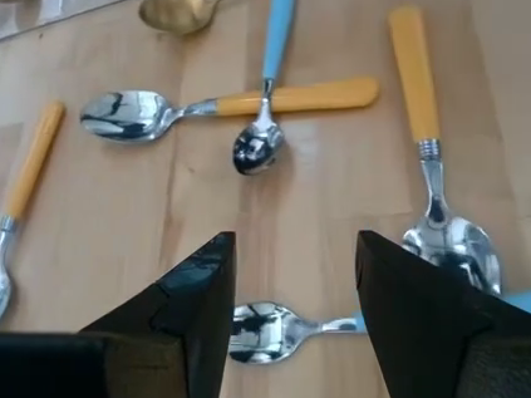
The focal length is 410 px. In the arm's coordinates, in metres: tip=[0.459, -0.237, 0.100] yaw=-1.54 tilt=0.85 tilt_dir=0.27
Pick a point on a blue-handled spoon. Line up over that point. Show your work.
Blue-handled spoon: at (289, 328)
Spot straight below the gripper: (331, 313)
Gap right in the picture ≈ -0.020 m
Gap up in the picture ≈ -0.006 m
Picture right, in the arm's axes = (cos(yaw), sin(yaw)) = (cos(-1.54), sin(-1.54)) = (0.031, -1.000)
Picture up, in the arm's axes = (-sin(yaw), cos(yaw)) = (1.000, 0.031)
Move = gap right × picture right + gap up × picture up = -0.020 × (0.031, -1.000) + (-0.006) × (1.000, 0.031) = (-0.007, 0.020) m
New position = tip + move = (0.459, -0.237) + (-0.007, 0.020) = (0.452, -0.217) m
Distance to move = √((-0.007)² + 0.020²) = 0.021 m
Lined up already (within 0.02 m)? 0.021 ≥ 0.02, so no
